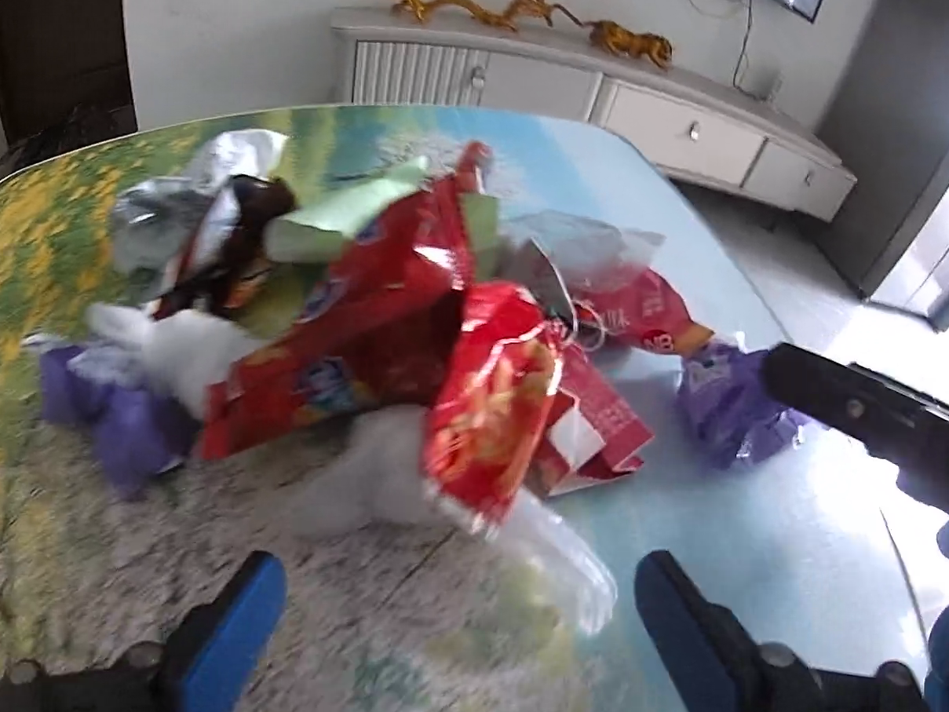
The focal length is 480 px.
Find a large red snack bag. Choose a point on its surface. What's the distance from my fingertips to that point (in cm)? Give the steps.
Where the fingertips would meet: pixel (460, 546), depth ≈ 13.1 cm
Large red snack bag: pixel (374, 336), depth ≈ 12.1 cm
Ahead = object depth − fingertip depth = 12.1 − 13.1 = -1.0 cm
Right of the fingertips ≈ -2.2 cm
Down from the fingertips ≈ -5.6 cm
Straight-line distance = √(ahead² + right² + down²) = √((-1.0)² + (-2.2)² + (-5.6)²) = 6.1 cm
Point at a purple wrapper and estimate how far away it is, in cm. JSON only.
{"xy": [735, 425], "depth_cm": 16.2}
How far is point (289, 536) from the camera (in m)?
0.14
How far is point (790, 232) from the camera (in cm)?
147.4
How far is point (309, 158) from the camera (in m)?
0.26
